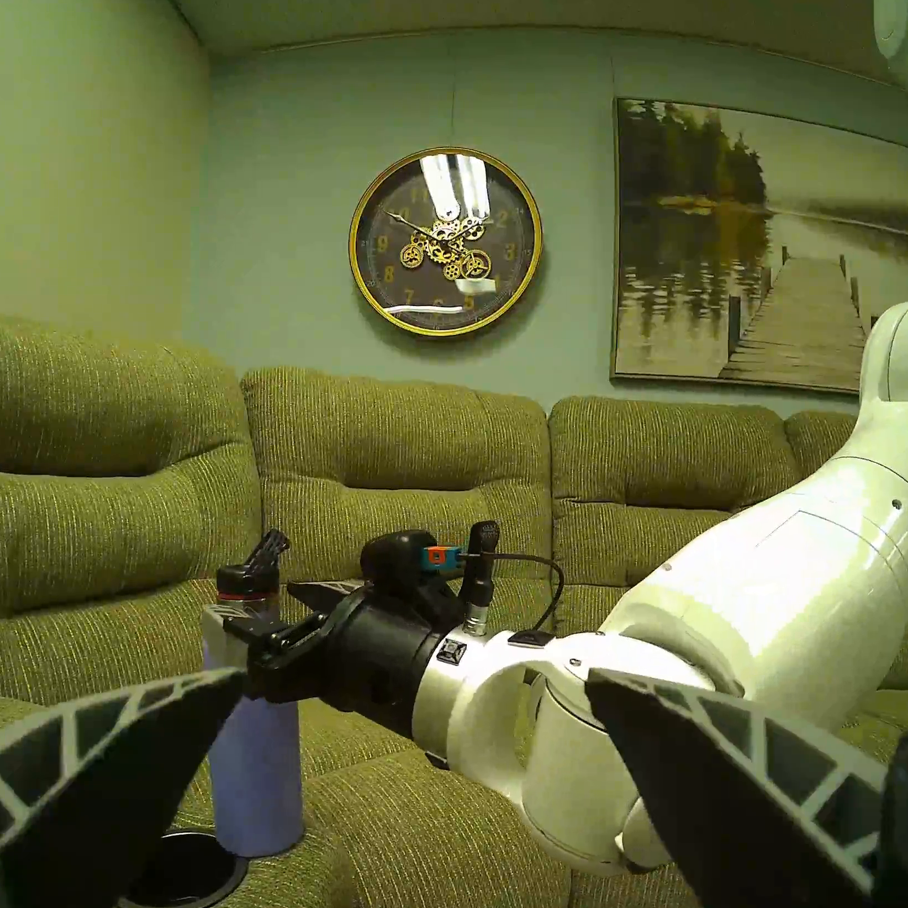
Question: To get the round clock over to the bottle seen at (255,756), would it have to go right or left in the image?
Answer: Left

Question: Which way does the bottle have to go in the picture to reach the round clock? Up or down?
Answer: Up

Question: hey, quick one: if someone slid the bottle over to the round clock, would it be getting closer to the camera or farther from it?
Answer: Farther

Question: Would a finger opening of 30cm be wide enough for the round clock?
Answer: No

